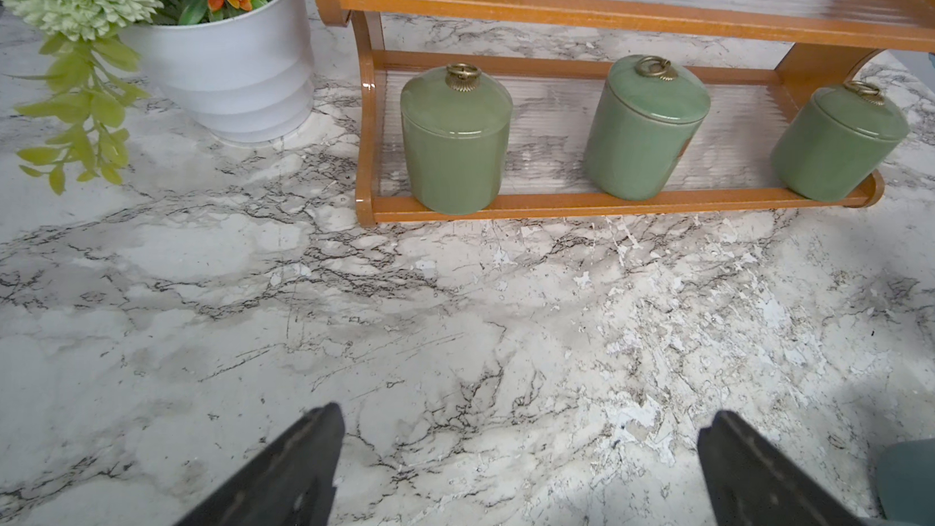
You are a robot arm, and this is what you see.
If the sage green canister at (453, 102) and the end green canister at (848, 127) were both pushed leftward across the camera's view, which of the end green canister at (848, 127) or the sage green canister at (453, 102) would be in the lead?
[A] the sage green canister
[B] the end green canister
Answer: A
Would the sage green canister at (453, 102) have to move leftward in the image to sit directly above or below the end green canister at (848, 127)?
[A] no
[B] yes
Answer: A
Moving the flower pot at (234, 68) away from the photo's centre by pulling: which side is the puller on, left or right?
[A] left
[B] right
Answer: A
